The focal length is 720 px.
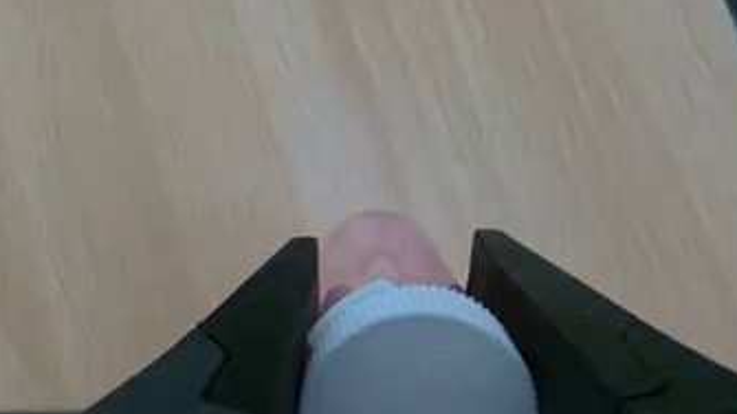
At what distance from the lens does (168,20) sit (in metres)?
0.168

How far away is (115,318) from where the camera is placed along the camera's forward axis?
0.156 meters

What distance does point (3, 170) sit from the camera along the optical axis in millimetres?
158

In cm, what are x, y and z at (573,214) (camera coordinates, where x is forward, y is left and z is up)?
(17.1, -4.8, -0.1)

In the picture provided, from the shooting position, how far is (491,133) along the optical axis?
0.172m

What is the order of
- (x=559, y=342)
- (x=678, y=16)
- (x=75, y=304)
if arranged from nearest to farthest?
(x=559, y=342) → (x=75, y=304) → (x=678, y=16)

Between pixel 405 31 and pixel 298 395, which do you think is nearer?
pixel 298 395

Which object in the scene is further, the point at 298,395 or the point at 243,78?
the point at 243,78

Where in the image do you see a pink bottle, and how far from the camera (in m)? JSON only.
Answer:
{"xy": [410, 386], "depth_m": 0.076}

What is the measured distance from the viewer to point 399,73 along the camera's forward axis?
0.172m

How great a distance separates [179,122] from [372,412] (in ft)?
0.353

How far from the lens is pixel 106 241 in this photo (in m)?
0.159

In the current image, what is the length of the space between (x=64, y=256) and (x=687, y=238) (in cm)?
14.4

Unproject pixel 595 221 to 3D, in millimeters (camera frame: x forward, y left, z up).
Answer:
(171, -53, -3)

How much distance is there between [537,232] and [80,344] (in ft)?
0.349

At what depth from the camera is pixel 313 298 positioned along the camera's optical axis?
0.090 meters

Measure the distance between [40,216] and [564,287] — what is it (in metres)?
0.121

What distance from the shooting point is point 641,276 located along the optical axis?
6.71 inches
